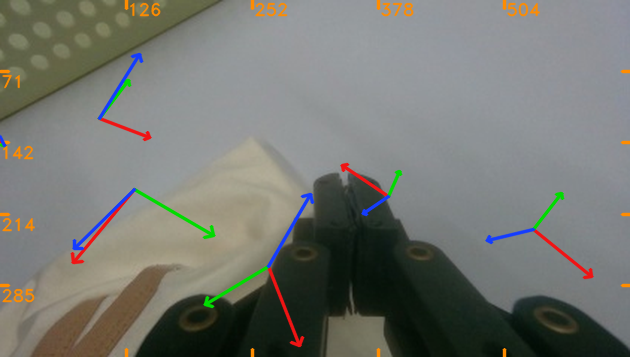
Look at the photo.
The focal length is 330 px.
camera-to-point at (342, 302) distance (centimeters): 8.0
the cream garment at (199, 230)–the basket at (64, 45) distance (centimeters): 17.7
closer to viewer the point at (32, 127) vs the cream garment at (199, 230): cream garment at (199, 230)
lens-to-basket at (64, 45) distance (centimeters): 21.6
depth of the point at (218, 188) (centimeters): 15.7
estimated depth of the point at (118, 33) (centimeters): 23.2
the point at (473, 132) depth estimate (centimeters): 17.0
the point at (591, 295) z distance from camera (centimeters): 12.3
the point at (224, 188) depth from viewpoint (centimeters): 15.7
